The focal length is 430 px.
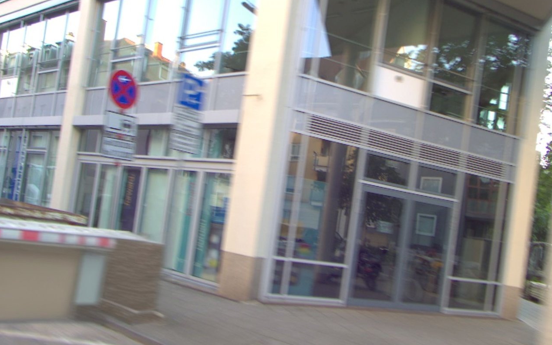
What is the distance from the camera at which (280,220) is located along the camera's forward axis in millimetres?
7737

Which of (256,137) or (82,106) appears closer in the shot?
(256,137)

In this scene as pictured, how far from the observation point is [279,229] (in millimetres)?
7727

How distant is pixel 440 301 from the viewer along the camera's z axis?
887 centimetres

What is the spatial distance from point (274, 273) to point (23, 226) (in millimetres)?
4289

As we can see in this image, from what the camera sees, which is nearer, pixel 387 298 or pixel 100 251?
pixel 100 251

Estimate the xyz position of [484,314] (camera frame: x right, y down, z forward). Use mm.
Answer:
(4623, 3029, 9251)

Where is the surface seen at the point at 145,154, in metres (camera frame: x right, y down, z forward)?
(-2.94, -0.38, 9.76)

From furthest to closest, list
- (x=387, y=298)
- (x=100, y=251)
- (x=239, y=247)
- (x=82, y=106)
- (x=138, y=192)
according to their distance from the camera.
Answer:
1. (x=82, y=106)
2. (x=138, y=192)
3. (x=387, y=298)
4. (x=239, y=247)
5. (x=100, y=251)

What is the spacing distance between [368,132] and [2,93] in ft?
40.7

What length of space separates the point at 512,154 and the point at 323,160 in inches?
175

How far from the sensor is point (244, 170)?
7.76m

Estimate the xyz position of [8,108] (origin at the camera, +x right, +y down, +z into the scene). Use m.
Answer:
(-8.55, -1.96, 14.04)

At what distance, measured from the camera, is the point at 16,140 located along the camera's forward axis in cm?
1383

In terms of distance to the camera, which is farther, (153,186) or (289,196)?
(153,186)

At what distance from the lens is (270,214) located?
25.0 feet

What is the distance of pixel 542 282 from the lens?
1703 cm

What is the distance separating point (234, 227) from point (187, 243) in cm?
166

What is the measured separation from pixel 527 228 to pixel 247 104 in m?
6.91

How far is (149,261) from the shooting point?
916 cm

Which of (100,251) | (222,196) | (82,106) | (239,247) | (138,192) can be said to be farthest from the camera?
(82,106)

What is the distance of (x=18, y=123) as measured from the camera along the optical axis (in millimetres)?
13107

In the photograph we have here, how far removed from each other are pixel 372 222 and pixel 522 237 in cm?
1114
